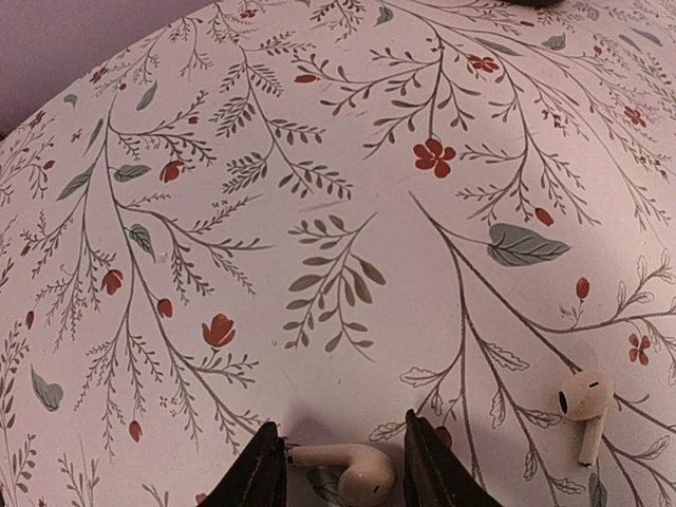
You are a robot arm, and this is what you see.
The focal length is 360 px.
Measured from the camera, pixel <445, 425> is 9.6 centimeters away.
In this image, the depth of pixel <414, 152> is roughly 14.0 centimeters.
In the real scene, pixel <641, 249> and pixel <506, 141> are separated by 7.4 centimeters, point to point.
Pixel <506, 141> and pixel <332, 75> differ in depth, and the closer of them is pixel <506, 141>.
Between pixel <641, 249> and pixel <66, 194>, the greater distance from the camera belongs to pixel <66, 194>.
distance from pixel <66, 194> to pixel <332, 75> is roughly 15.7 centimeters
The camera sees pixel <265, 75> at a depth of 17.3 centimeters.
